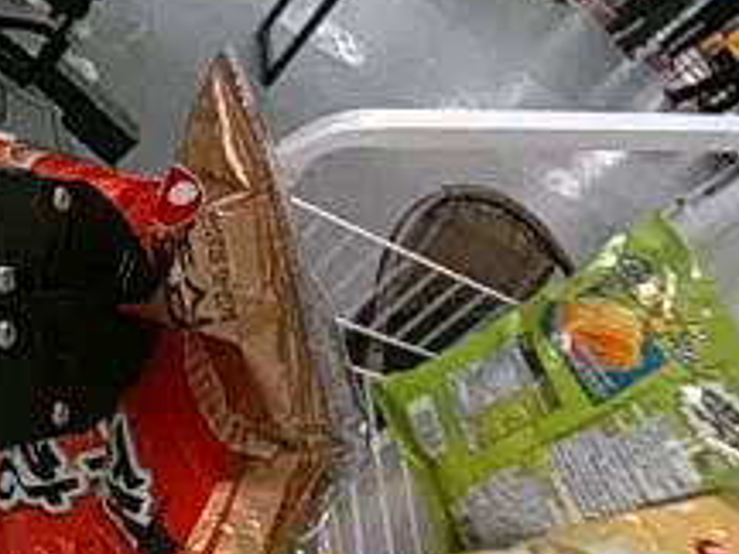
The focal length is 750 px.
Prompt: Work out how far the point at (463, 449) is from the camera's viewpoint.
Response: 0.45 metres

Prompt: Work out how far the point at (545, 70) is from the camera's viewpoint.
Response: 4.43 metres

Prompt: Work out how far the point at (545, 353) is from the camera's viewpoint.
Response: 0.44 metres

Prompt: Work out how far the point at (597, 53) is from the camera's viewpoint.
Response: 5.41 metres

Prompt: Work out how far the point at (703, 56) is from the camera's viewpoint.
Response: 4.96 metres

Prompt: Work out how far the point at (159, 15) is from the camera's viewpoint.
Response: 2.28 metres

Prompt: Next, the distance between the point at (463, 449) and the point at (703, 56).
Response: 5.25 metres

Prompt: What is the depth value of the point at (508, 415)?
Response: 0.44 metres

